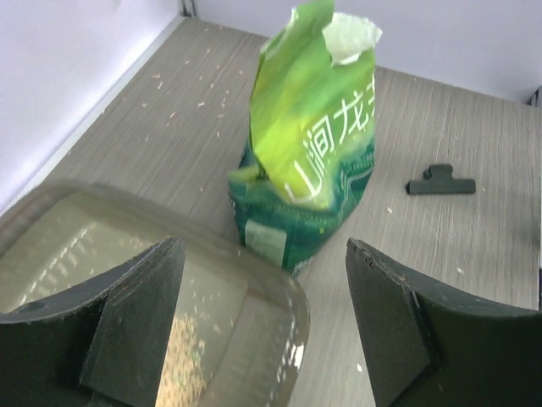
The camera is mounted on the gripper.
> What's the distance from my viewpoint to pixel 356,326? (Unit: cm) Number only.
40.0
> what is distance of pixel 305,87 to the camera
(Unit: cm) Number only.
26.7
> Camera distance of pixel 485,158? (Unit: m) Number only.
0.522
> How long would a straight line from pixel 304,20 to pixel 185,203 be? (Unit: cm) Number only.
31.8
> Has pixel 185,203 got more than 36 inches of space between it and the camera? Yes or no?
no
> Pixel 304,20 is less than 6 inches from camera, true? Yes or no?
no
